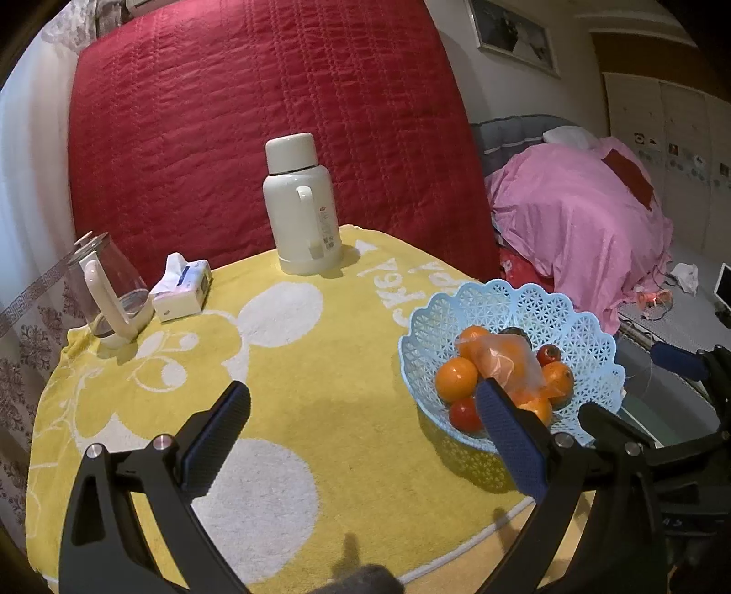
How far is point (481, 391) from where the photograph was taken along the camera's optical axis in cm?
10.5

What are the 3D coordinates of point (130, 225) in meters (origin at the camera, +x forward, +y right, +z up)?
(0.729, -0.840, 0.276)

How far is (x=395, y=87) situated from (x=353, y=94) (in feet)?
0.635

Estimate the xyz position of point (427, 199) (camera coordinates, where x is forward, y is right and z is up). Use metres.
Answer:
(1.063, 0.262, 0.412)

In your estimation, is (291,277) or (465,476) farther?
(291,277)

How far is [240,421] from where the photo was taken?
0.311ft

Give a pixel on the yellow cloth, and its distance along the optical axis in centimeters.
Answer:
[293,366], 30.8 centimeters

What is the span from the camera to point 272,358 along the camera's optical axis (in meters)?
0.321

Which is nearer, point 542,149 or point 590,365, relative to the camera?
point 590,365

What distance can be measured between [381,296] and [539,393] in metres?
0.258

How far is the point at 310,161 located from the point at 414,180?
2.367 ft

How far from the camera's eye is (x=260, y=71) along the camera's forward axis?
0.737 metres

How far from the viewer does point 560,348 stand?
0.813 feet

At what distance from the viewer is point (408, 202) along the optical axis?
3.416ft

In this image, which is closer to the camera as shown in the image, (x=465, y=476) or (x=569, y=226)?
(x=465, y=476)

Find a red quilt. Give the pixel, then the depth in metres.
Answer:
(274, 114), 0.814 metres

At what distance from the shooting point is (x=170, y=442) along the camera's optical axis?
61 millimetres

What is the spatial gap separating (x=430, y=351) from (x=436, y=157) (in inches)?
40.70

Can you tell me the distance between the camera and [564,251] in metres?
0.873

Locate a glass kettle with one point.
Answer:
(110, 293)

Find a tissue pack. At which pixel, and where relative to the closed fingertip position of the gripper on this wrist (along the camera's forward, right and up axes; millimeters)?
(183, 293), offset (274, -302, 50)

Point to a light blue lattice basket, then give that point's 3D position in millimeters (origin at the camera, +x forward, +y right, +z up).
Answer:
[567, 315], at (251, 225, -15)

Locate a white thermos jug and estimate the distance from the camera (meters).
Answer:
(299, 206), 0.423 meters
